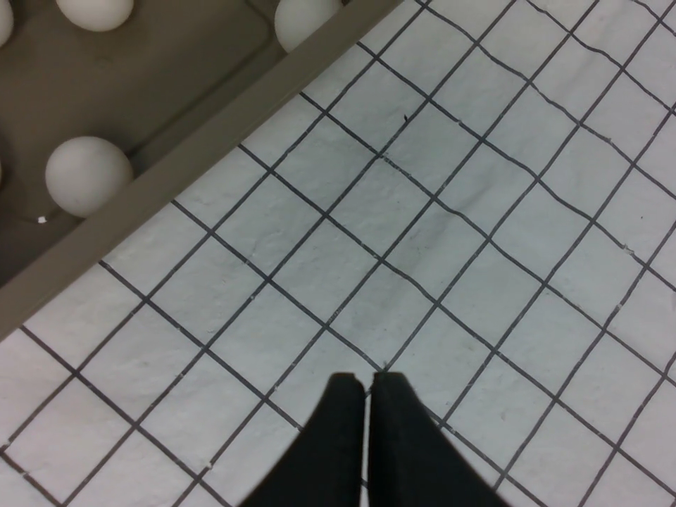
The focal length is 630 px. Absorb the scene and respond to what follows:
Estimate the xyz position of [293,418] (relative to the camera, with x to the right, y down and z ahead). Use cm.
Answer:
(-2.2, 8.2, 31.4)

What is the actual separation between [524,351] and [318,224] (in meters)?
0.129

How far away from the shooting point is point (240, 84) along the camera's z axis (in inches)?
14.25

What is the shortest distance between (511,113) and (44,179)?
0.261 meters

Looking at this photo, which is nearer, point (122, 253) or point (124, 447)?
point (124, 447)

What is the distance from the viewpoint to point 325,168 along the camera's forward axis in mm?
354

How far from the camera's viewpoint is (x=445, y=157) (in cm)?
36.2

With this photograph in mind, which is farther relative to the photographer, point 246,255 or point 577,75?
point 577,75

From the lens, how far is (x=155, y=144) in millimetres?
348

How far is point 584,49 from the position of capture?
392 mm

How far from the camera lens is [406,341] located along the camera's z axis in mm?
330

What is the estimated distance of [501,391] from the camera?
0.328 metres

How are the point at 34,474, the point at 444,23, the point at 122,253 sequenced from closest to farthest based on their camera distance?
the point at 34,474 < the point at 122,253 < the point at 444,23

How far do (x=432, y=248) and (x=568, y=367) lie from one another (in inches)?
3.75

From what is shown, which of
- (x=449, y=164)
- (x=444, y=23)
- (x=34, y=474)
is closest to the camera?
(x=34, y=474)

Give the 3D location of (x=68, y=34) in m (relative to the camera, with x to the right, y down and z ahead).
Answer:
(-0.149, -0.122, 0.361)

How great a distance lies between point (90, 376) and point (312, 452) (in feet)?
0.839

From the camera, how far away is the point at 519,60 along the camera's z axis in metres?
0.386

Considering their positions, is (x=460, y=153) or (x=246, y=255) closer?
(x=246, y=255)

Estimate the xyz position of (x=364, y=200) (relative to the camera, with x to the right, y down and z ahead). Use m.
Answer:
(0.015, -0.029, 0.351)

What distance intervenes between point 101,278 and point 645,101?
33.0cm

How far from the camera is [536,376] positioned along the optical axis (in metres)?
0.332

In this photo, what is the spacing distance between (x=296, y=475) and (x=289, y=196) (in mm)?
274
